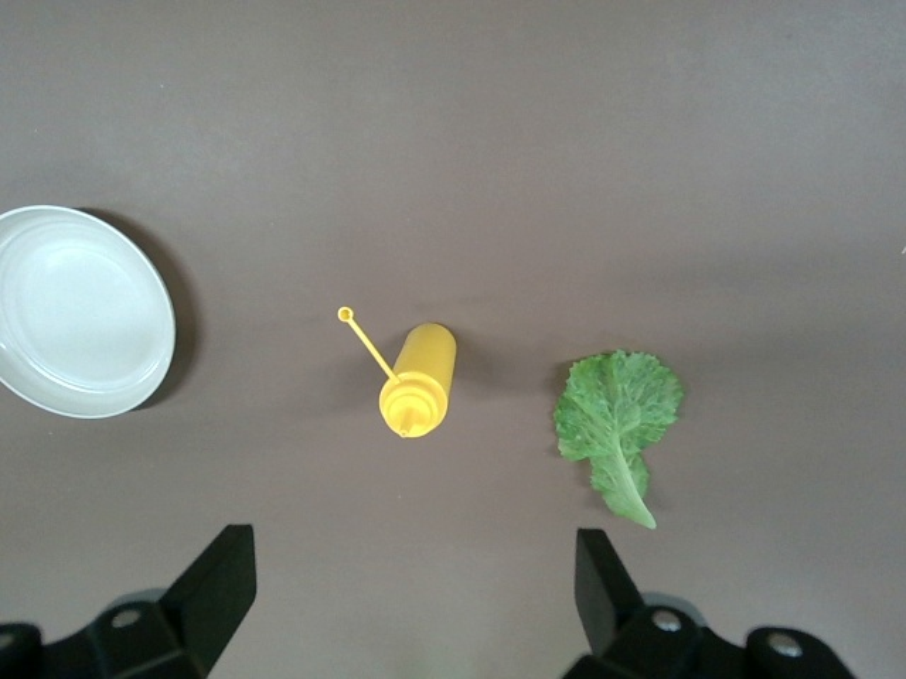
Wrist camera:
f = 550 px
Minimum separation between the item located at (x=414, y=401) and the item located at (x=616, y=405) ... 10.4 cm
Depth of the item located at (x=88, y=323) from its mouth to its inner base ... 1.7 cm
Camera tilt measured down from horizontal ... 74°
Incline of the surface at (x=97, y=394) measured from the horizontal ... 25°
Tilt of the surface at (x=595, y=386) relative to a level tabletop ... 26°
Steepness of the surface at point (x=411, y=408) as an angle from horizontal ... 19°
